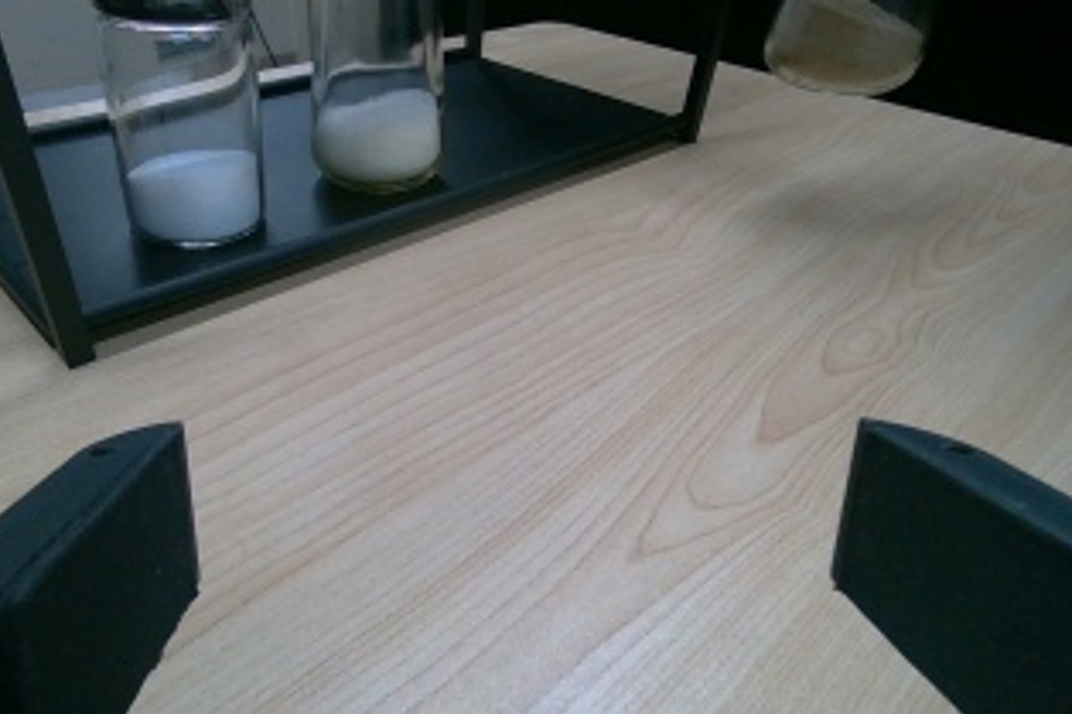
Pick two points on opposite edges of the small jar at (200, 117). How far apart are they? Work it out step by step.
Real span ≈ 5.8 cm
Edges: (113, 128), (258, 110)
Apparent span = √((258 − 113)² + (128 − 110)²) = 146 px
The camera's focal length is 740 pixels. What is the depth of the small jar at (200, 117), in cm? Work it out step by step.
Distance = focal length × real span ÷ apparent span = 740 × 5.8 ÷ 146 = 29.4 cm
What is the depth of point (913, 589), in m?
0.081
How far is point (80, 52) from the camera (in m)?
1.429
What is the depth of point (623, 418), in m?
0.250
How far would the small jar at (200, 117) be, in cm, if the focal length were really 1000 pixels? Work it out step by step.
Distance = focal length × real span ÷ apparent span = 1000 × 5.8 ÷ 146 = 39.7 cm
